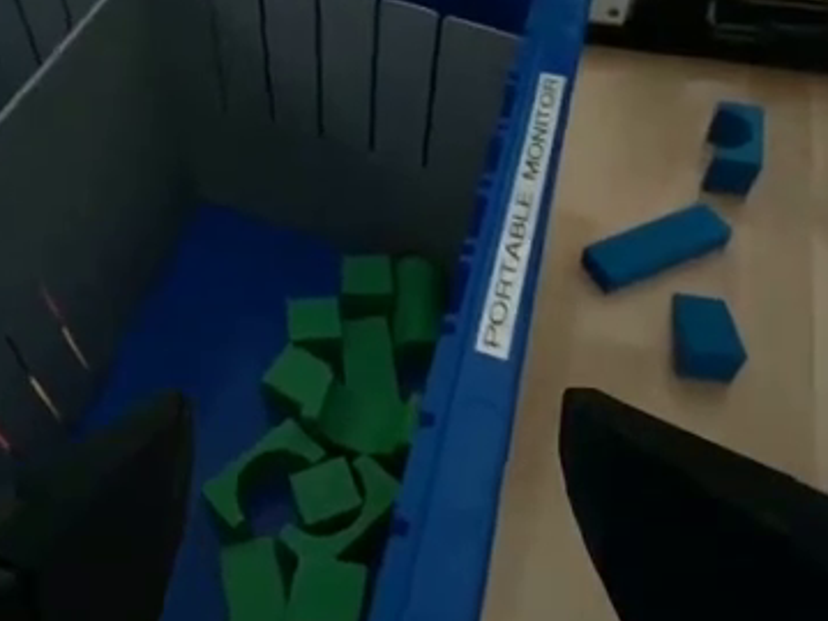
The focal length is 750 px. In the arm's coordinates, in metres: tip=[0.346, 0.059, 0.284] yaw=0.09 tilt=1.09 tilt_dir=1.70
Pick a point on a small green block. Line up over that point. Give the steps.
Small green block: at (328, 585)
Spot straight below the gripper: (392, 619)
Error right in the image ≈ -0.025 m
Error up in the image ≈ 0.060 m
Image right, in the arm's axes = (cos(yaw), sin(yaw)) = (cos(0.09), sin(0.09)) = (0.996, 0.090)
Image up, in the arm's axes = (-sin(yaw), cos(yaw)) = (-0.090, 0.996)
Move = error right × image right + error up × image up = -0.025 × (0.996, 0.090) + 0.060 × (-0.090, 0.996) = (-0.030, 0.058) m
Target = tip + move = (0.346, 0.059) + (-0.030, 0.058) = (0.316, 0.117) m
Length of the move = √((-0.030)² + 0.058²) = 0.065 m
Lined up before the move (within 0.02 m)? 0.065 ≥ 0.02, so no
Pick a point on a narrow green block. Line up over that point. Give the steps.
Narrow green block: at (289, 449)
Spot straight below the gripper: (392, 619)
Error right in the image ≈ -0.046 m
Error up in the image ≈ 0.143 m
Image right, in the arm's axes = (cos(yaw), sin(yaw)) = (cos(0.09), sin(0.09)) = (0.996, 0.090)
Image up, in the arm's axes = (-sin(yaw), cos(yaw)) = (-0.090, 0.996)
Move = error right × image right + error up × image up = -0.046 × (0.996, 0.090) + 0.143 × (-0.090, 0.996) = (-0.059, 0.138) m
Target = tip + move = (0.346, 0.059) + (-0.059, 0.138) = (0.287, 0.197) m
Length of the move = √((-0.059)² + 0.138²) = 0.150 m
Lined up before the move (within 0.02 m)? 0.150 ≥ 0.02, so no
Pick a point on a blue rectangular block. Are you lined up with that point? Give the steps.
Blue rectangular block: at (688, 232)
Spot straight below the gripper: (392, 619)
Error right in the image ≈ 0.202 m
Error up in the image ≈ 0.283 m
Image right, in the arm's axes = (cos(yaw), sin(yaw)) = (cos(0.09), sin(0.09)) = (0.996, 0.090)
Image up, in the arm's axes = (-sin(yaw), cos(yaw)) = (-0.090, 0.996)
Move = error right × image right + error up × image up = 0.202 × (0.996, 0.090) + 0.283 × (-0.090, 0.996) = (0.176, 0.300) m
Target = tip + move = (0.346, 0.059) + (0.176, 0.300) = (0.522, 0.359) m
Length of the move = √(0.176² + 0.300²) = 0.348 m
Lined up (within 0.02 m)? 0.348 ≥ 0.02, so no
